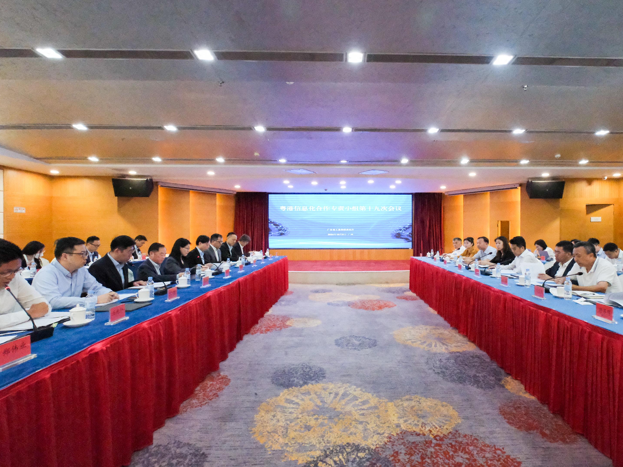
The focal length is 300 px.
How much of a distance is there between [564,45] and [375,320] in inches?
138

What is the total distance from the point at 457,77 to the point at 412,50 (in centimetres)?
63

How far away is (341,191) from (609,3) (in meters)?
8.35

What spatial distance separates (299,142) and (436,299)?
10.4 feet

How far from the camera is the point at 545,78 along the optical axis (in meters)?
2.33

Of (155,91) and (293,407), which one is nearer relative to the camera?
(293,407)

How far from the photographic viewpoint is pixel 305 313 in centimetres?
468

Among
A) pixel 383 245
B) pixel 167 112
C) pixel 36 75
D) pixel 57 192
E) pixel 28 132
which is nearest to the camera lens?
pixel 36 75

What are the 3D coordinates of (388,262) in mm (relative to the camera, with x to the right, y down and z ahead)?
(2621, 949, 9805)

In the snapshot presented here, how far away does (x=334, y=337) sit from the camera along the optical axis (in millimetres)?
3529

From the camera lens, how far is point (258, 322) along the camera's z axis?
4.29 meters

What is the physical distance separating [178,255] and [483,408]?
383 cm

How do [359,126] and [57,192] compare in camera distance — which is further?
[57,192]

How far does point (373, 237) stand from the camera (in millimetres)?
10161

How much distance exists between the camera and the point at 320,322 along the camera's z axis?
13.5ft

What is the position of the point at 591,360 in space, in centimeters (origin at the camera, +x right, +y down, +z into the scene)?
(159, 72, 154)

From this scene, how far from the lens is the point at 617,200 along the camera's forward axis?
685 cm

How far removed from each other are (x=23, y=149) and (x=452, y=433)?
7.23 m

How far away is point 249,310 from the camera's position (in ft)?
12.9

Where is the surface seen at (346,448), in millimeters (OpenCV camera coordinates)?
(207, 1208, 1696)

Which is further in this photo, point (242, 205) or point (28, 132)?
point (242, 205)

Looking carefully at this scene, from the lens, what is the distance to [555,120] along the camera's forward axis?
3321 millimetres

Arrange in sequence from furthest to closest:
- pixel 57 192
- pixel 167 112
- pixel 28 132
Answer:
pixel 57 192, pixel 28 132, pixel 167 112
